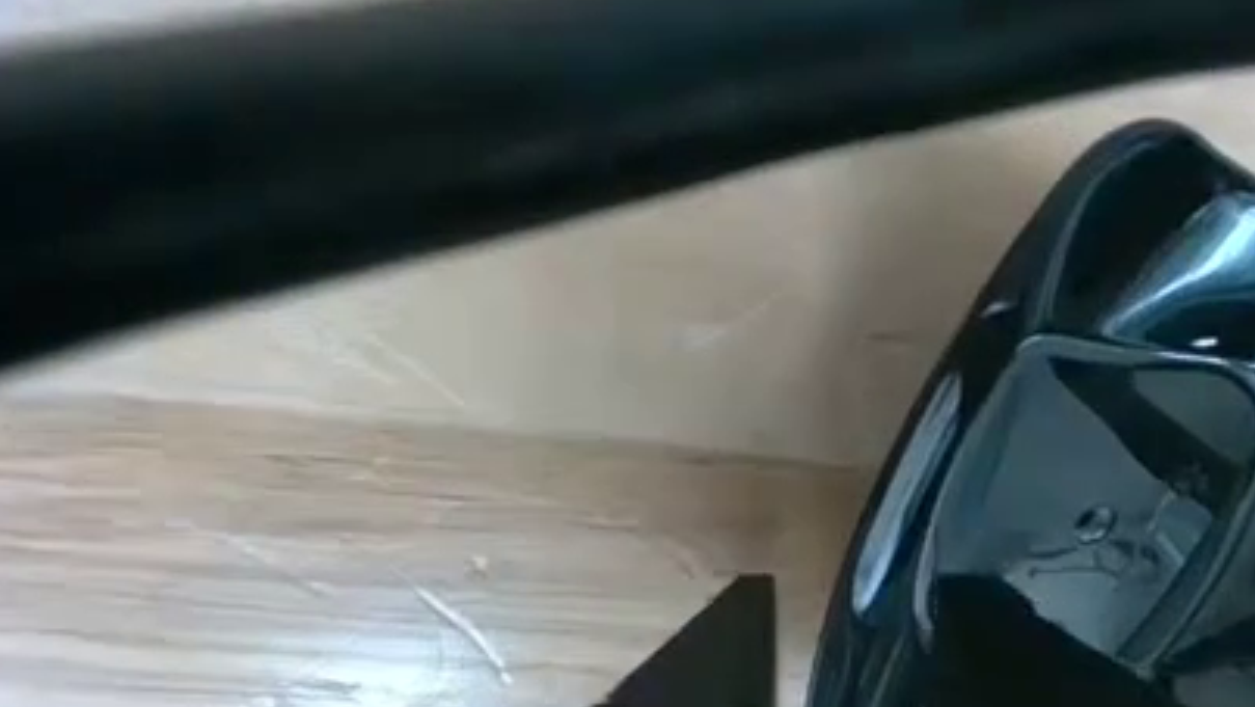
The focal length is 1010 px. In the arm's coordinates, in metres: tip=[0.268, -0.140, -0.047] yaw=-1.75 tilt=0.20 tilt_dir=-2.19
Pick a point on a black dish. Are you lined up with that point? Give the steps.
Black dish: pixel (1216, 568)
Where the gripper would land: (863, 628)
Offset right in the picture ≈ 0.035 m
Offset up in the picture ≈ 0.009 m
Picture right, in the arm's axes = (cos(yaw), sin(yaw)) = (cos(-1.75), sin(-1.75)) = (-0.178, -0.984)
Picture up, in the arm's axes = (-sin(yaw), cos(yaw)) = (0.984, -0.178)
Move = offset right × picture right + offset up × picture up = 0.035 × (-0.178, -0.984) + 0.009 × (0.984, -0.178) = (0.003, -0.036) m
Goal = tip + move = (0.268, -0.140) + (0.003, -0.036) = (0.271, -0.176) m
Distance to move = √(0.003² + (-0.036)²) = 0.036 m
Lined up (within 0.02 m)? 0.036 ≥ 0.02, so no
